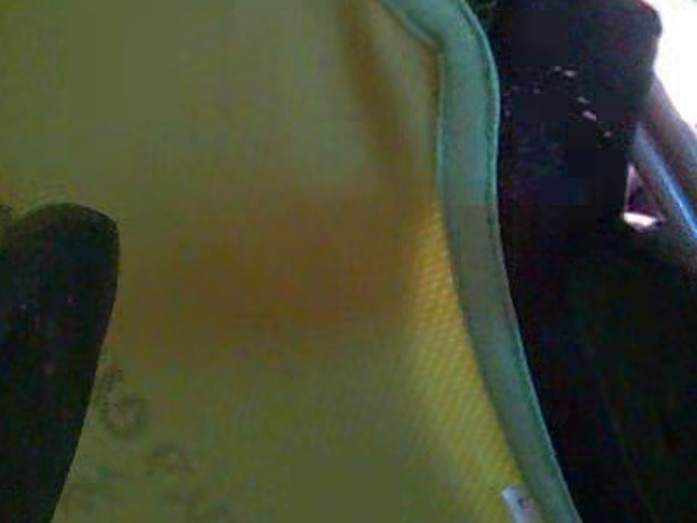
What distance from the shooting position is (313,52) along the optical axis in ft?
0.32

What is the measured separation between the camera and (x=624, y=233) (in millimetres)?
91

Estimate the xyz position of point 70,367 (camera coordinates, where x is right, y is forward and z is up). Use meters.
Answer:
(-0.032, 0.079, -0.012)

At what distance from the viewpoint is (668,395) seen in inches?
3.14

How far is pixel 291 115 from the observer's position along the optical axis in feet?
0.33

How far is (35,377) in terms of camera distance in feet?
0.23

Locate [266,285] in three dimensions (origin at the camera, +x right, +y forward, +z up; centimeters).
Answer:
(-1.3, 11.3, -0.4)

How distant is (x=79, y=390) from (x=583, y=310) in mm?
65

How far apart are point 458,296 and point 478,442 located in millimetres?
26

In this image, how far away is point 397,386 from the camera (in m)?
0.12

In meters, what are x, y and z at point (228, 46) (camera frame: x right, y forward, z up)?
(-0.017, 0.098, 0.031)

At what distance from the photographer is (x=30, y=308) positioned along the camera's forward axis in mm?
67

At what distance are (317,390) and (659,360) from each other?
0.06 meters

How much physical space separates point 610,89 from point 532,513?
0.07 m

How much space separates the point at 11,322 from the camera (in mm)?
64

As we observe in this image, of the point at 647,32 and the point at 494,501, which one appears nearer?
the point at 647,32

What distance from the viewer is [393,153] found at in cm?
9.9

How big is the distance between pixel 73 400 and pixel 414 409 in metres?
0.06

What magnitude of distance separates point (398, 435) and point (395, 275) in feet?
0.10
